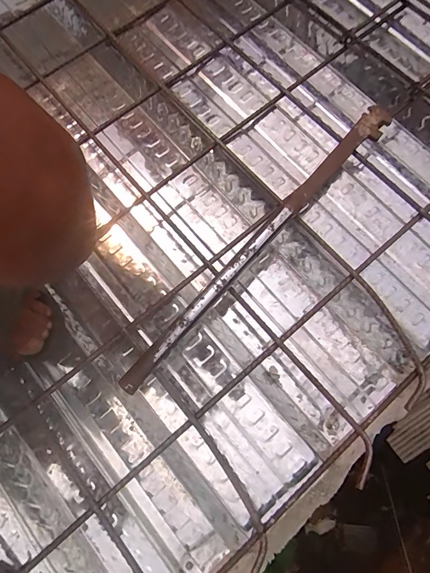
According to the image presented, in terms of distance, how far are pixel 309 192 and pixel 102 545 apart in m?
0.563

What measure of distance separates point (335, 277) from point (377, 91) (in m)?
0.381

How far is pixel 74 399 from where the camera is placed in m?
0.530

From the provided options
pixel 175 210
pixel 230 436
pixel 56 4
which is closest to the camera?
pixel 230 436

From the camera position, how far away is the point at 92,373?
542 millimetres

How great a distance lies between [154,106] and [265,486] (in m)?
0.637

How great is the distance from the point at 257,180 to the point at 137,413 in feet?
1.305

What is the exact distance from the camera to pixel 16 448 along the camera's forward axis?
19.67 inches

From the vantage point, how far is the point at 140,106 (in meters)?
0.669

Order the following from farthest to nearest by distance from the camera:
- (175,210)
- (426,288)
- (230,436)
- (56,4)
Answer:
(56,4)
(175,210)
(426,288)
(230,436)

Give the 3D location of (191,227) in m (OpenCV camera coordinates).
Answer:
(-0.039, -0.099, 0.606)

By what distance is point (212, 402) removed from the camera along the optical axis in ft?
1.534

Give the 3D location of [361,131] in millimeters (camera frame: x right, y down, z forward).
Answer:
(227, -241, 557)

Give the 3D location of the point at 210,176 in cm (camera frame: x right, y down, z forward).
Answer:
(-0.8, -19.1, 62.4)

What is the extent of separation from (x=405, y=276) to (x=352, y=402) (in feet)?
0.667

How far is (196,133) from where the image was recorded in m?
0.613

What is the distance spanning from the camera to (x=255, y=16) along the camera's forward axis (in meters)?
0.741

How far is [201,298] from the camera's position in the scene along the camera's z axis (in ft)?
1.554

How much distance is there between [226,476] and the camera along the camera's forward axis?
45.6 cm

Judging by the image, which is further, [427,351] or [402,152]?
[402,152]

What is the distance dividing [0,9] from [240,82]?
0.546 metres

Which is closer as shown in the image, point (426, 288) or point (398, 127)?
point (426, 288)

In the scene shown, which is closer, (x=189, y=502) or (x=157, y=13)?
(x=189, y=502)
